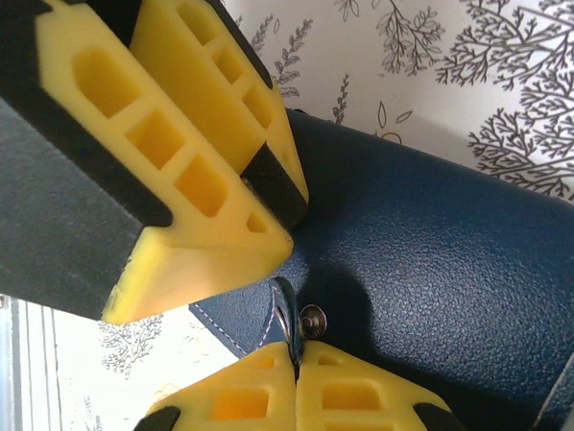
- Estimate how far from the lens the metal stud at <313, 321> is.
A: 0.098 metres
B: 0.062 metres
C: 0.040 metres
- A
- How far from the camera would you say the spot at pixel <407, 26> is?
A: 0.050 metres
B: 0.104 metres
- B
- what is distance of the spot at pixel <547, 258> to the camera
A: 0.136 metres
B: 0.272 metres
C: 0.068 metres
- C
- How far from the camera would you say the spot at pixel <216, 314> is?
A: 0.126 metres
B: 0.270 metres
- A
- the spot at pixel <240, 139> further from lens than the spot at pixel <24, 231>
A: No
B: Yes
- B
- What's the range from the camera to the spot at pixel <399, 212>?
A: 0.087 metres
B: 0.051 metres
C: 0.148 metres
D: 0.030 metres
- A
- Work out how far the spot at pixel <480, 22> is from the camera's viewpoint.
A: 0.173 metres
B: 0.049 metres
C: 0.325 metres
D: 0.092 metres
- D
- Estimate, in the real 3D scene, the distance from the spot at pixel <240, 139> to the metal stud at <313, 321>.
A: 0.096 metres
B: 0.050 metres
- B
